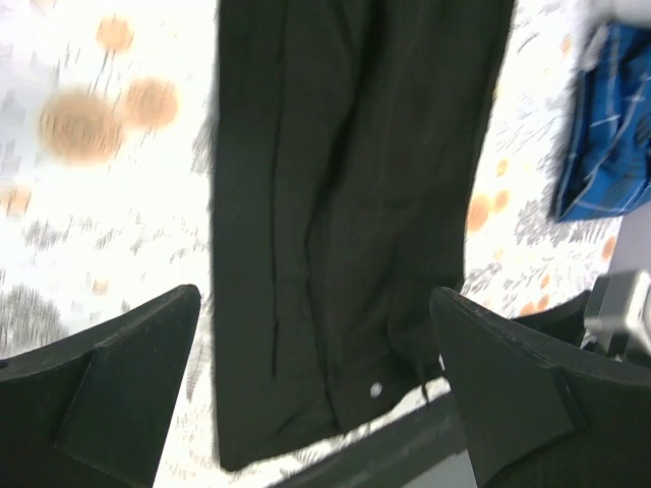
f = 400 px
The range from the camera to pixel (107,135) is 8.9 inches.
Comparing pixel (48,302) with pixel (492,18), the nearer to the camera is pixel (48,302).
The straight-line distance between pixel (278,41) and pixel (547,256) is 18.2 inches.
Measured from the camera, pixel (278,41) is 10.0 inches away.
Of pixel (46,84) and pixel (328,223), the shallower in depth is pixel (46,84).
